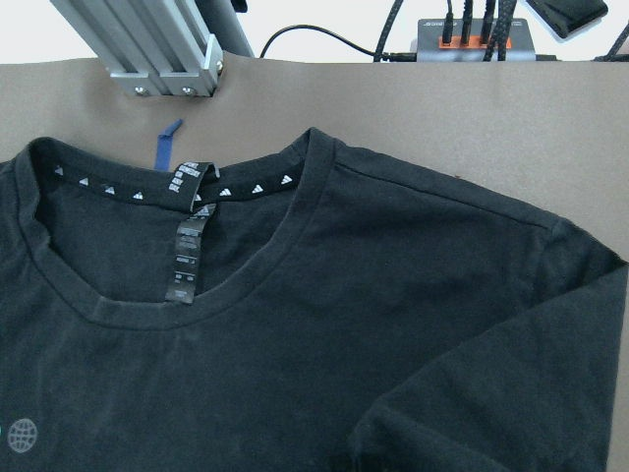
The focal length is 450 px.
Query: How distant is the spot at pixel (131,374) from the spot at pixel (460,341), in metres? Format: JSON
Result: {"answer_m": 0.182}
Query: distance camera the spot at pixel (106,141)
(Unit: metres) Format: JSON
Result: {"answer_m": 0.304}
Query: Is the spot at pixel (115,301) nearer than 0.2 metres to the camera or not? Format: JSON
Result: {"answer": false}
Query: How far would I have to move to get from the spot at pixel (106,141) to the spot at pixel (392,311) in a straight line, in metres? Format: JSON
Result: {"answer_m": 0.217}
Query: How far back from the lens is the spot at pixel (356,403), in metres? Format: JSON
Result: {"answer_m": 0.238}
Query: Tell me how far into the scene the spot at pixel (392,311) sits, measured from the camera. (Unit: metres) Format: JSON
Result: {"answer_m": 0.248}
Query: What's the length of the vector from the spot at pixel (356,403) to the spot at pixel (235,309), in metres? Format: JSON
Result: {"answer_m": 0.084}
